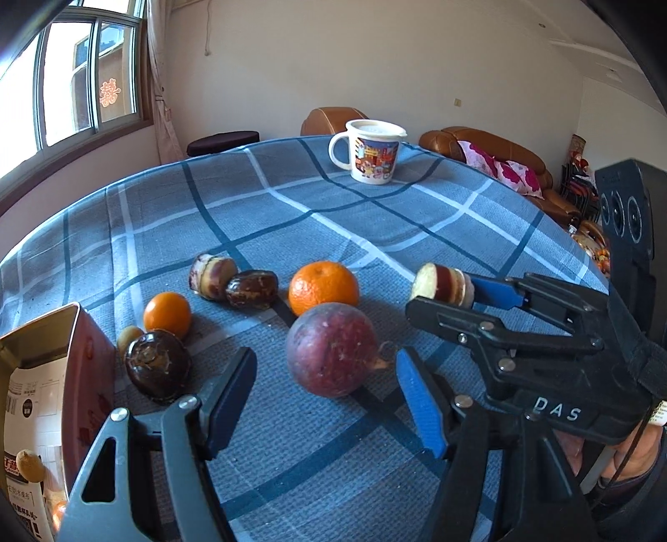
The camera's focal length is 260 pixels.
**Question:** When the wrist drifts right in the image from above the dark brown fruit at (159, 367), is it going away from or toward the round purple fruit at (332, 350)?
**Answer:** toward

**Question:** If objects are stored in an array ordered by image column, with index 0 at the left, which gets index 0: the round purple fruit at (332, 350) or the dark brown fruit at (159, 367)?
**Answer:** the dark brown fruit

**Question:** If depth is the z coordinate along the optical axis, pointing away from the lens, is the depth of the round purple fruit at (332, 350) higher than that of the lidded cartoon mug?
**Answer:** no

**Question:** Scanning the photo bottom row first and moving up, which gets encountered earlier, the lidded cartoon mug or the round purple fruit at (332, 350)?
**Answer:** the round purple fruit

